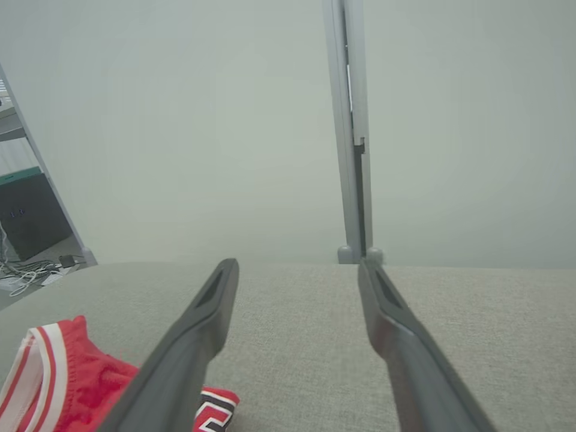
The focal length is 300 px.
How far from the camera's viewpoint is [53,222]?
1.870 meters

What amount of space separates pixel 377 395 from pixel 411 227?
1.740 feet

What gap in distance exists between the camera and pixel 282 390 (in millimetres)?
236

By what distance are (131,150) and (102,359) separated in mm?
781

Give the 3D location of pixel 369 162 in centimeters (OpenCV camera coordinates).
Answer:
(18.1, -11.8, 67.0)

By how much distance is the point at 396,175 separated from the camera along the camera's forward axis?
657 mm

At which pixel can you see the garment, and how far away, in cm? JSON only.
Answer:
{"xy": [59, 384], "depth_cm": 20.4}

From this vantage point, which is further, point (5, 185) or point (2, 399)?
point (5, 185)

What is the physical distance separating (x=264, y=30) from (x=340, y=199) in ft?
1.322

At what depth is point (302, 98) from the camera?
2.229ft

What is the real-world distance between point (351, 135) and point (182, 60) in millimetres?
447

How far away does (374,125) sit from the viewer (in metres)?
0.638

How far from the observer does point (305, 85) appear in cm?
66.8

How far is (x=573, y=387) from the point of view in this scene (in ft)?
0.644

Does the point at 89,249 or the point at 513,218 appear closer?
the point at 513,218

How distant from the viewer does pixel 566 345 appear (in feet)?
0.763

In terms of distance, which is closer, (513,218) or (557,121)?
(557,121)

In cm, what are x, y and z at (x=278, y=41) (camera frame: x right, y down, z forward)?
(-2.1, -36.9, 65.3)
